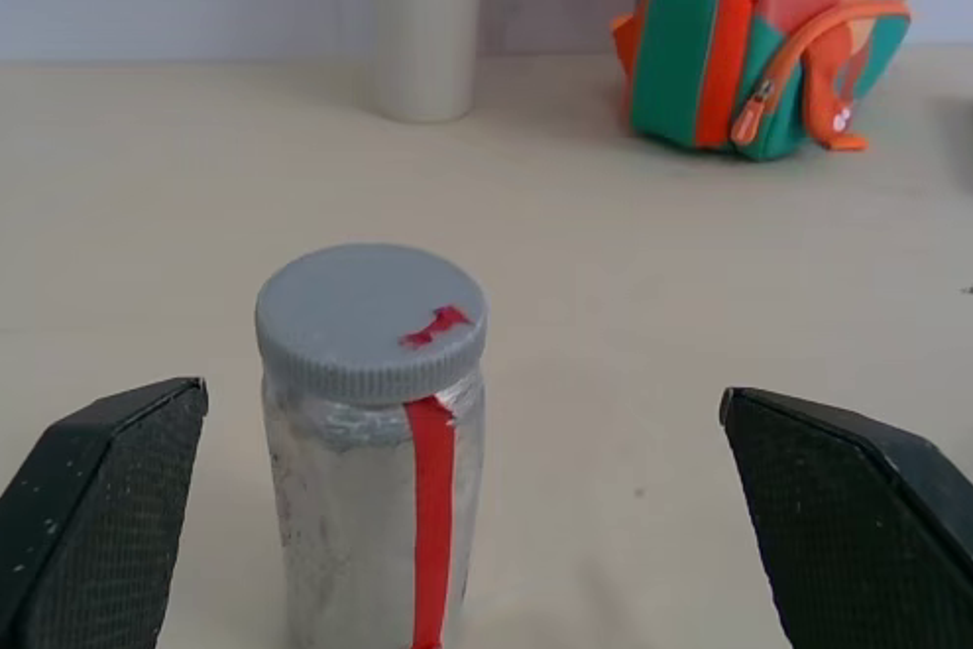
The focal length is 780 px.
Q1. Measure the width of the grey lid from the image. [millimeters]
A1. Just about 43 mm.

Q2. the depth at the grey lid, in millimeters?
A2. Approximately 148 mm.

